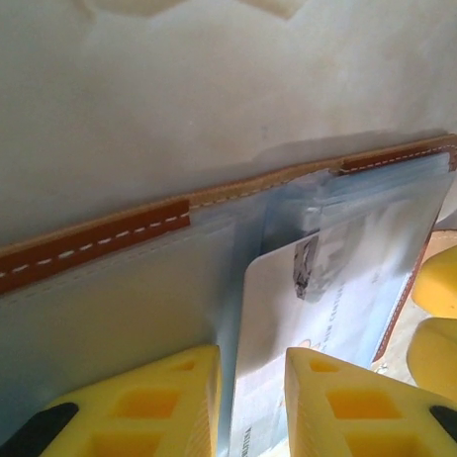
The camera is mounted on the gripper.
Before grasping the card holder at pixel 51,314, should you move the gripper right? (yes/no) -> No
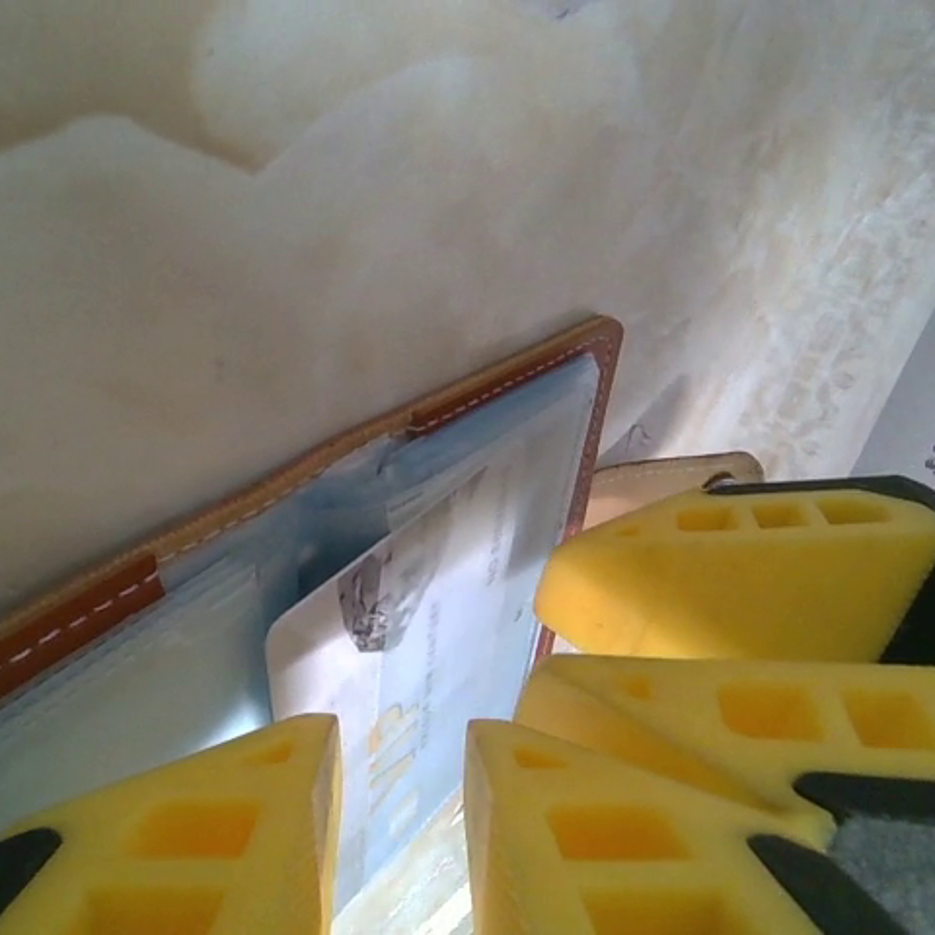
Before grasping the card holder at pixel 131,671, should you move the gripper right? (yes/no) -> No
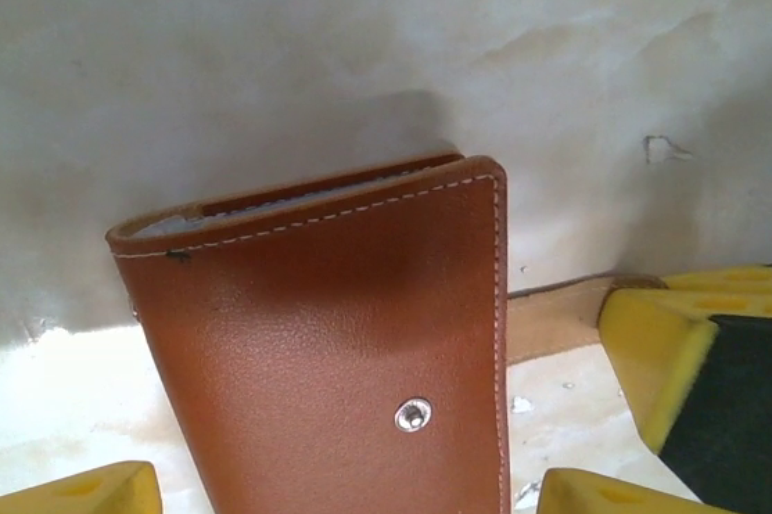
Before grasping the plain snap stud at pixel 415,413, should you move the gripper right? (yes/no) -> Yes
